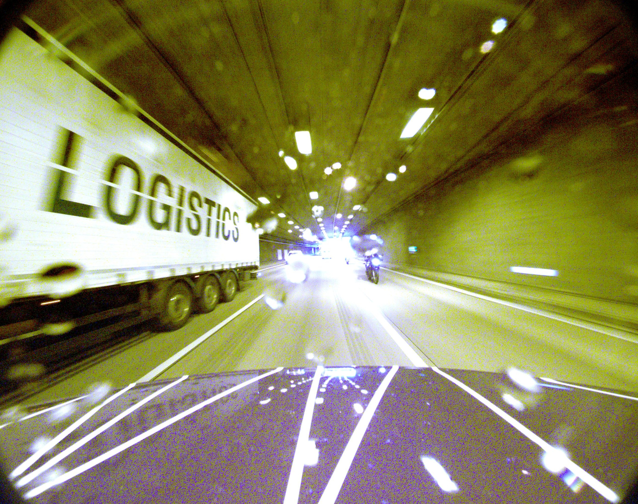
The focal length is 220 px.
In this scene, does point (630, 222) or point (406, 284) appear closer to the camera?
point (630, 222)

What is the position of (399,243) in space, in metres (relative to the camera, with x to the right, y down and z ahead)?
(6.77, -0.98, 19.16)

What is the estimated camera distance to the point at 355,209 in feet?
59.3

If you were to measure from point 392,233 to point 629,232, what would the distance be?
16460mm

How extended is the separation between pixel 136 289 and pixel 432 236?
1341cm

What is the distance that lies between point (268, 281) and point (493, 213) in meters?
11.0

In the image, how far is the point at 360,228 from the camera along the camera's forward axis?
36.4 metres

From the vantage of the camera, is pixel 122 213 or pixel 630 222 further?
pixel 630 222

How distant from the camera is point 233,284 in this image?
24.5 feet

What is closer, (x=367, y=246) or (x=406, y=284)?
(x=406, y=284)

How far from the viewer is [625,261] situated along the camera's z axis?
15.4 ft

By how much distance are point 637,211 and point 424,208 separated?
9.54 metres

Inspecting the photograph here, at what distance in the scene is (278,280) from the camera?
13481 millimetres

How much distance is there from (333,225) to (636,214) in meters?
25.8

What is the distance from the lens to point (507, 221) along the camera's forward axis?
7.71 m

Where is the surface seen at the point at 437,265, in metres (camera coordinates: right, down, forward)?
(6.64, 0.63, 12.67)

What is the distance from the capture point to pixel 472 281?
9692 millimetres

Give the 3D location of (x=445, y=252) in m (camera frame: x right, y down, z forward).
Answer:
(6.58, -0.08, 11.77)

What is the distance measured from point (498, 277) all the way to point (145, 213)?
34.6 feet

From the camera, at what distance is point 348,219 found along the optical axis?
25.7 m

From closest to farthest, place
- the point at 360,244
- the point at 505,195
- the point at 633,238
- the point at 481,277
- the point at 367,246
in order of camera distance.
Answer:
1. the point at 633,238
2. the point at 505,195
3. the point at 481,277
4. the point at 367,246
5. the point at 360,244

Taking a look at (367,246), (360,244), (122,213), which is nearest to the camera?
(122,213)

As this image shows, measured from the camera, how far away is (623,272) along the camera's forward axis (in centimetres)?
476
